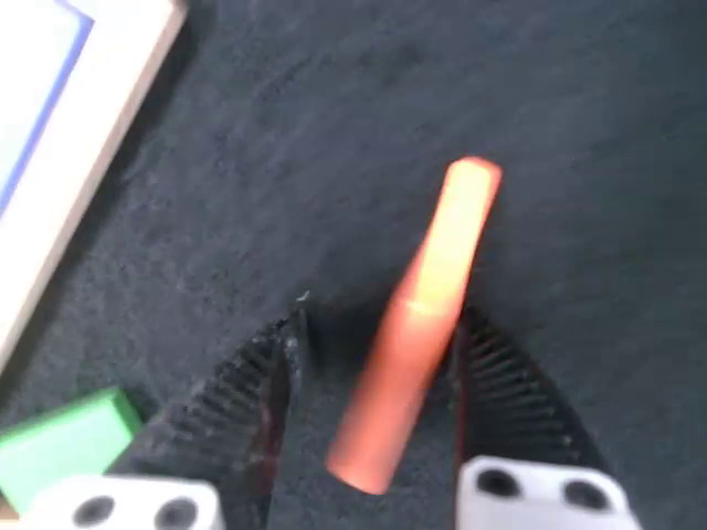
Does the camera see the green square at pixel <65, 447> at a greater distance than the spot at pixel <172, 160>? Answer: yep
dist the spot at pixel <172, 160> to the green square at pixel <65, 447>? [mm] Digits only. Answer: 77
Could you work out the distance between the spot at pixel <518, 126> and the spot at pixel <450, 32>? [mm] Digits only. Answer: 23
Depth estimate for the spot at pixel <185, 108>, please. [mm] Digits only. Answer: 99
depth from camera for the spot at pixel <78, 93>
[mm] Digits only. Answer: 94
